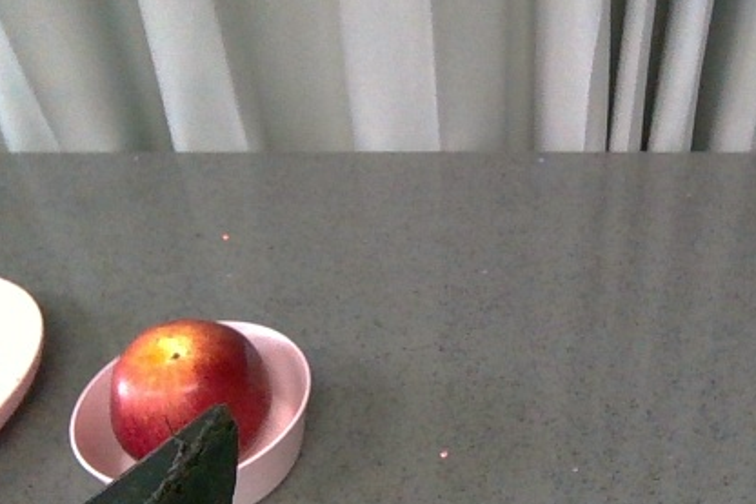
**Question:** Before grasping the bowl near (271, 453), what lateral and vertical alignment move is needed? Give it in m. Reply in plain English.
**Answer:** Needs 0.111 metres left and 0.192 metres down to point at the bowl near (271, 453).

**Question:** What's the sideways correction so the jaws line up with the apple near (188, 364)? Give it in m. Tell me briefly.
**Answer:** 0.148 metres left, more or less.

**Question:** What's the z-distance of the bowl near (271, 453) from the camera? Give it in m. Tell me briefly.
**Answer:** 0.360 metres or so.

